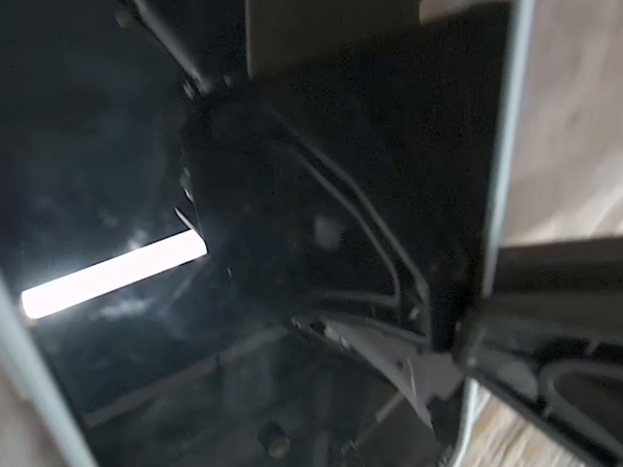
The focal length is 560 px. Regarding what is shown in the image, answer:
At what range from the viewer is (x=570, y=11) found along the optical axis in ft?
0.381

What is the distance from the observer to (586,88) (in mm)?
132

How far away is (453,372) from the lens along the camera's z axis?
0.116m

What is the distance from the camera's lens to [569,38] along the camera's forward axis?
4.72 inches
